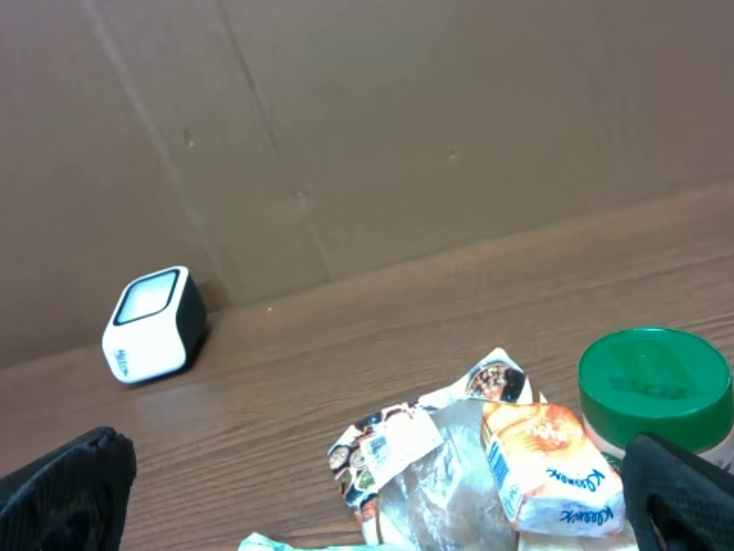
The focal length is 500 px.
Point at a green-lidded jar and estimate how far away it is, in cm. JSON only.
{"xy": [655, 374], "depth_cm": 22.9}
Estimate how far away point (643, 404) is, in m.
0.22
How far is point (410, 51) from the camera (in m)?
0.54
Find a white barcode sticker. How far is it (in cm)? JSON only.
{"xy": [407, 436], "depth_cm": 31.0}
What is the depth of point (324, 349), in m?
0.51
